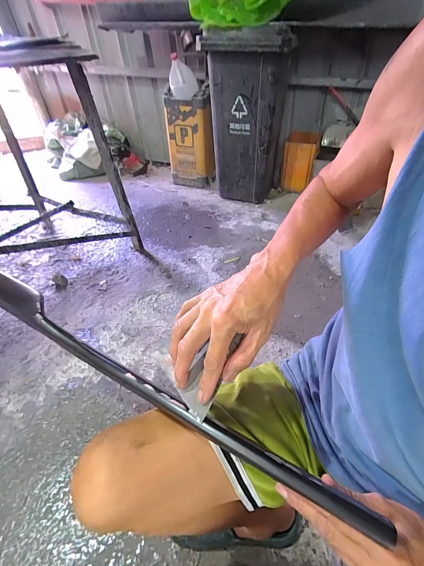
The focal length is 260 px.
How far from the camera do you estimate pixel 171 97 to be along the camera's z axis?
168.9 cm

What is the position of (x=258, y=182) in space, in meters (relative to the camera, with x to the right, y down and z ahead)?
(0.309, -0.653, 1.651)

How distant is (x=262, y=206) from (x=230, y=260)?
2.067 feet

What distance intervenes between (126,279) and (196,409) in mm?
1013

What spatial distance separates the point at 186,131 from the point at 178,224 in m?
0.694

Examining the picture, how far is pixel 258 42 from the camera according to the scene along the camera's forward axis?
4.046ft

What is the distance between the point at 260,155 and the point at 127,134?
138.3 centimetres

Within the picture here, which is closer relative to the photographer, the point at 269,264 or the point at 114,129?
the point at 269,264

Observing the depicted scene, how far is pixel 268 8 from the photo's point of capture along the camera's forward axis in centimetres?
121.1

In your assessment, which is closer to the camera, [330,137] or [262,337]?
[262,337]

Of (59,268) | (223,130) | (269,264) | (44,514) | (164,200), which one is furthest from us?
(164,200)

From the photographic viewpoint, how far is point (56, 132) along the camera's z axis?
7.016 ft

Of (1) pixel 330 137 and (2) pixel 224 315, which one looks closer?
(2) pixel 224 315

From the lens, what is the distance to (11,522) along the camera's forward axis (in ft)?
2.086

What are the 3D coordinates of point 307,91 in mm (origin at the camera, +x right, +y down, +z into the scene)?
(643, -1281, 1654)

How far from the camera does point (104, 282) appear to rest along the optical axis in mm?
1210

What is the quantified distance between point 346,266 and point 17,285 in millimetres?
546

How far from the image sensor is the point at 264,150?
1533mm

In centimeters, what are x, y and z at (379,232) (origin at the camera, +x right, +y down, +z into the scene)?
(14.8, -4.5, 21.9)

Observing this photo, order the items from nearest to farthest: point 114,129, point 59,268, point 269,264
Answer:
point 269,264 < point 59,268 < point 114,129

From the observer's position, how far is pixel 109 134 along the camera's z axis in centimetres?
222.6

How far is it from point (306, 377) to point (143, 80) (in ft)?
7.809

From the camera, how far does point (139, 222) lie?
5.352 feet
